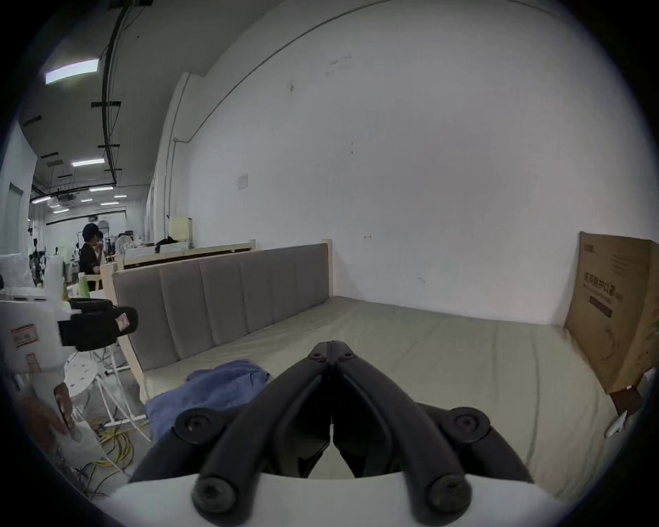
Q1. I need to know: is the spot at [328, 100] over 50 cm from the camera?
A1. Yep.

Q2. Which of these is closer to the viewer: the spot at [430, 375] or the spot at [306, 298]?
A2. The spot at [430, 375].

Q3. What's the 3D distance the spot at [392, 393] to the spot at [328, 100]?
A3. 167 cm.

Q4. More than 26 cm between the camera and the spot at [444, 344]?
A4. Yep.

